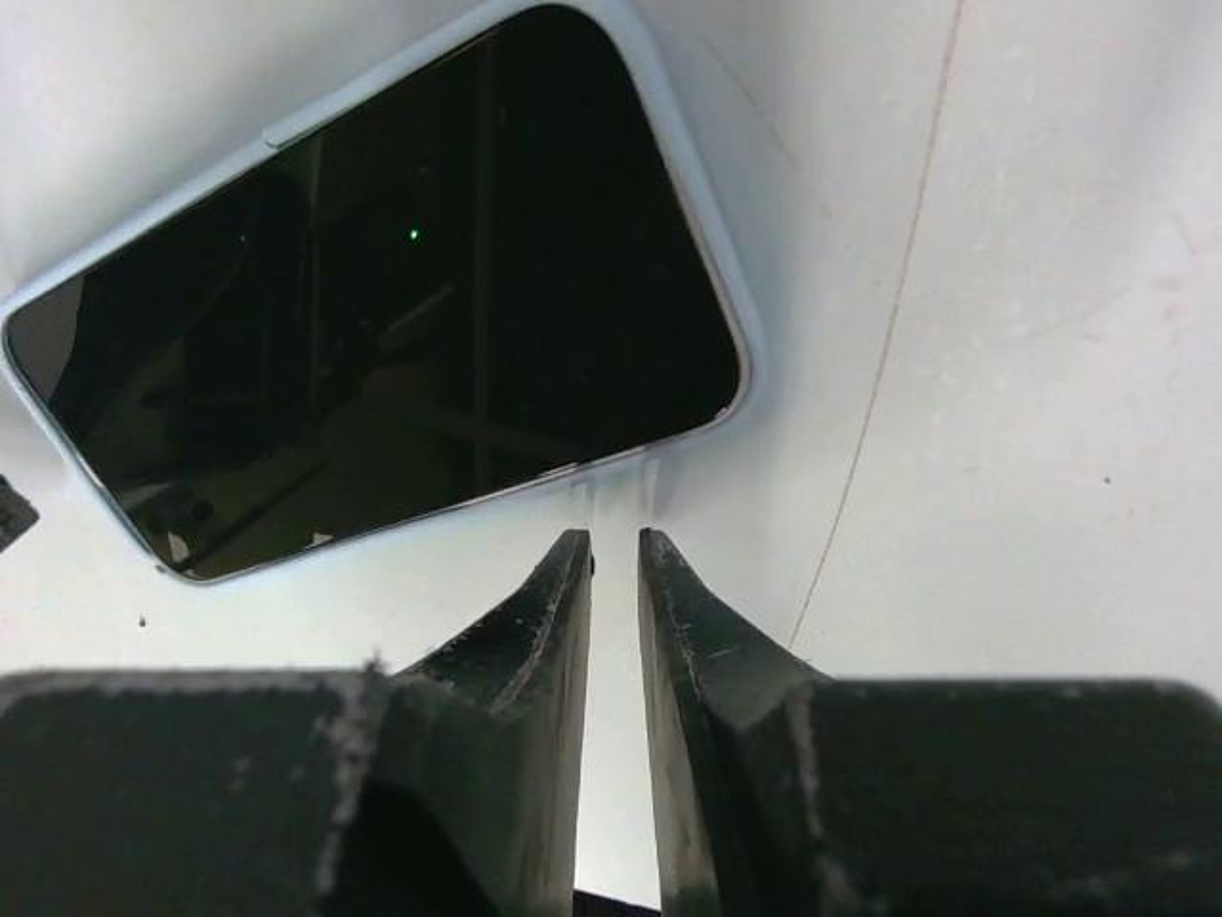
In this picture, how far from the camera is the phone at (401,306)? That's 13.5 centimetres.
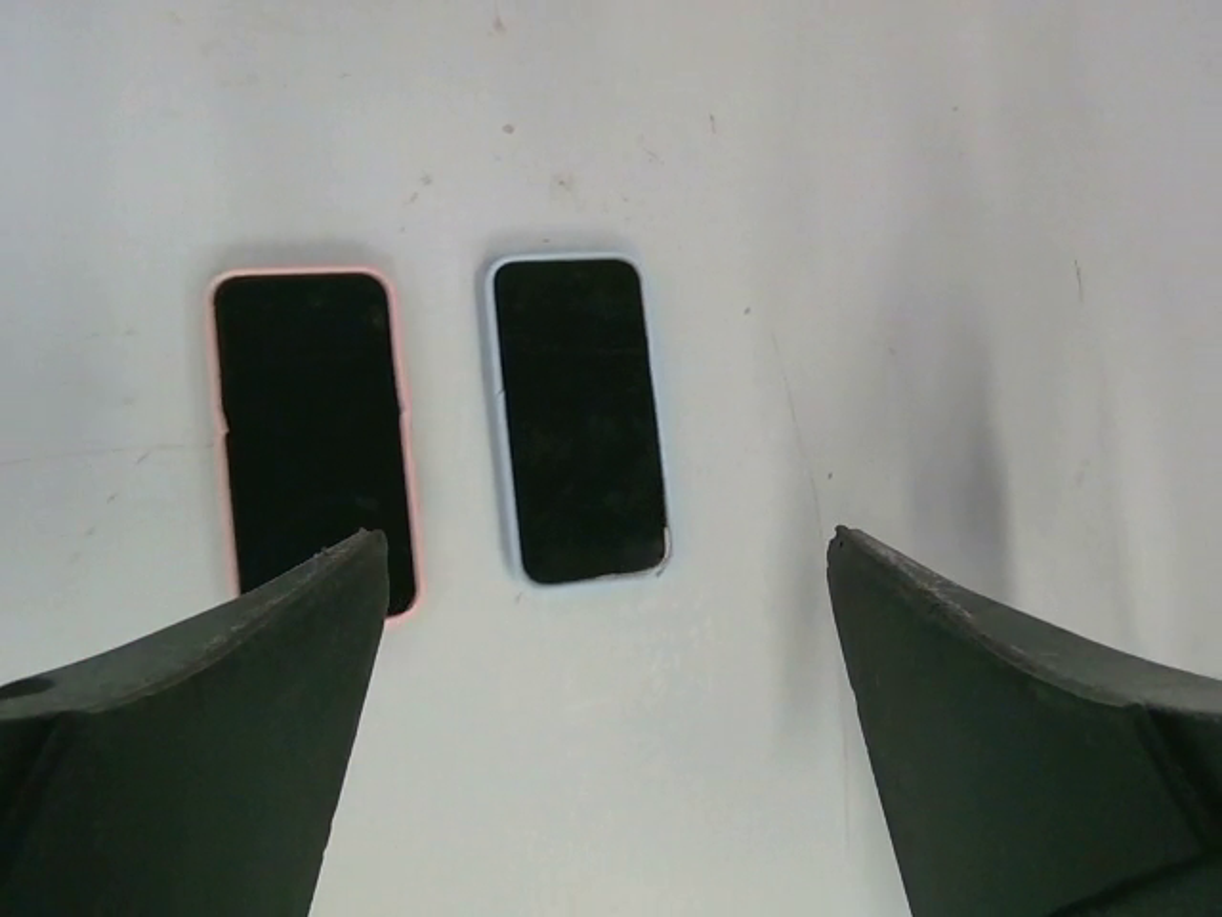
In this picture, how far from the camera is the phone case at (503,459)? That's 33.1 centimetres.
